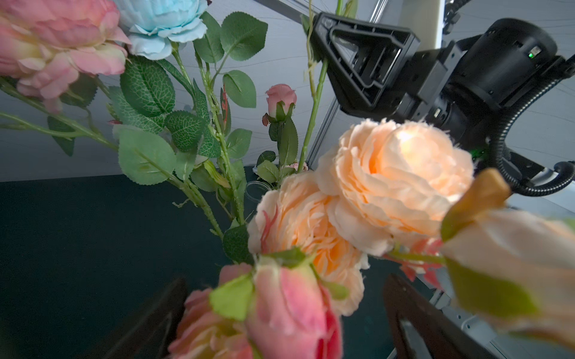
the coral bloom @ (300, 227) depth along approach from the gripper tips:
1.1 inches
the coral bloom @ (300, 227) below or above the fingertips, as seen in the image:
above
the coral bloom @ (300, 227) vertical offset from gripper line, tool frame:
up 0.4 inches
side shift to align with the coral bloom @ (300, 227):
right 0.4 inches
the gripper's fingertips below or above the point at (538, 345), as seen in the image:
above
